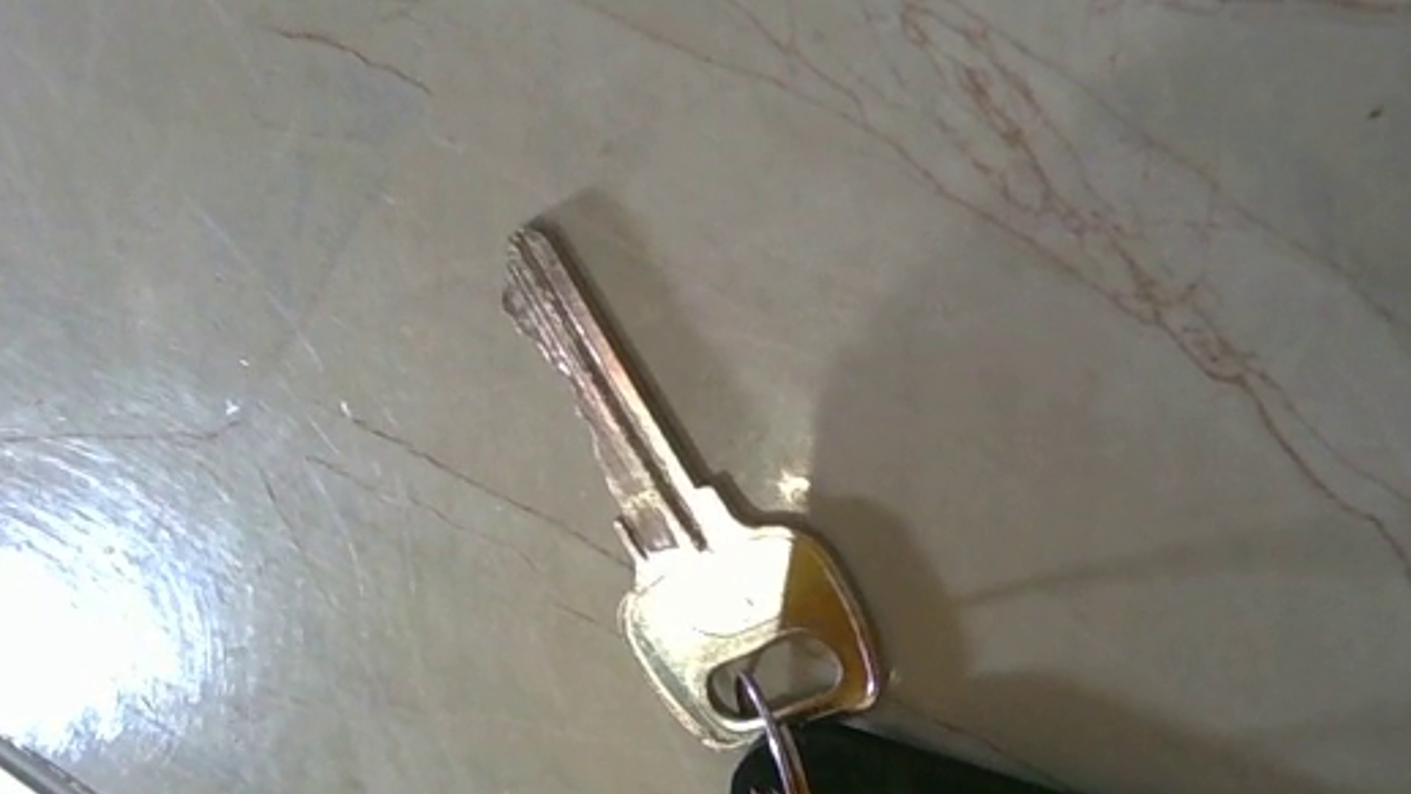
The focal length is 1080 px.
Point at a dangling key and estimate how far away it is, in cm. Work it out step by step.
Pixel: (727, 585)
Endpoints: (514, 237), (803, 719)
Size in the image = sqrt((803 - 514)**2 + (719 - 237)**2) = 562 px
Real size ~ 5.2 cm
Distance = focal length * real size / size in the image = 1080 * 5.2 / 562 = 10.0 cm
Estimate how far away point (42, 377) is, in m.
0.14
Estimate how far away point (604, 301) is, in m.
0.10
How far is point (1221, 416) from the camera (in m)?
0.08
